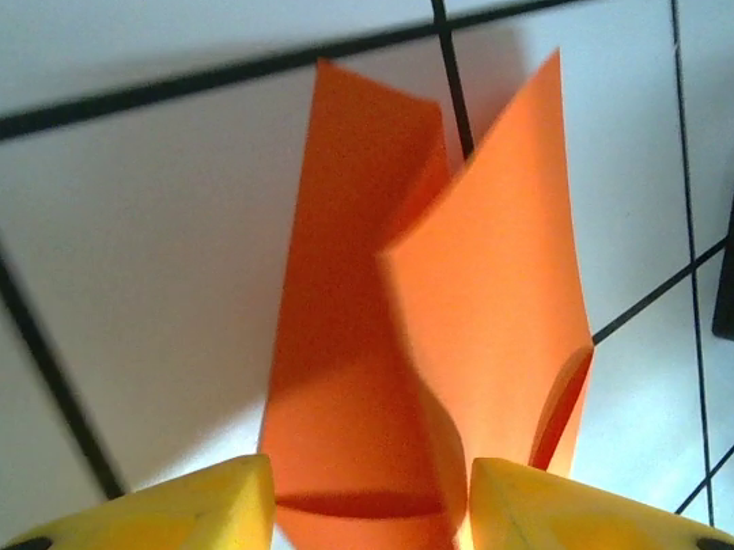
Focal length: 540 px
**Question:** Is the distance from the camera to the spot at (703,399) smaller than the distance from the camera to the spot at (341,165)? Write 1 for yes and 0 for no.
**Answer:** 0

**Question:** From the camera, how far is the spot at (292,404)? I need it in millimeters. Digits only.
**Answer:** 111

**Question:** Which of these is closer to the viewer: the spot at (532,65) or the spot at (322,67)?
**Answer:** spot at (322,67)

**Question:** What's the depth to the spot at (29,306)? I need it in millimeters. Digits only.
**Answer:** 83

